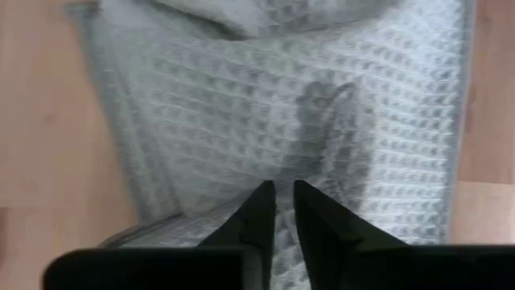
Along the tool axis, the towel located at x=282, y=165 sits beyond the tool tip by 1.4 cm.
